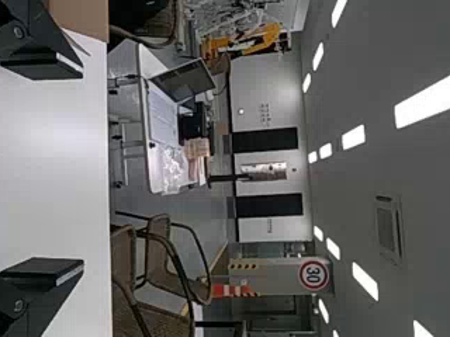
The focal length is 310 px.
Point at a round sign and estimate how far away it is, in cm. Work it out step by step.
Location: (314, 277)
Opposite edges: (300, 275), (328, 275)
Size in the image = 328 − 300 = 28 px
Physical size ≈ 42.0 cm
Distance from the camera = focal length × physical size ÷ size in the image = 310 × 42.0 ÷ 28 = 465.0 cm
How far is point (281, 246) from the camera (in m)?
8.335
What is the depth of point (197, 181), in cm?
192.3
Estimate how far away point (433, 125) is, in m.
2.774
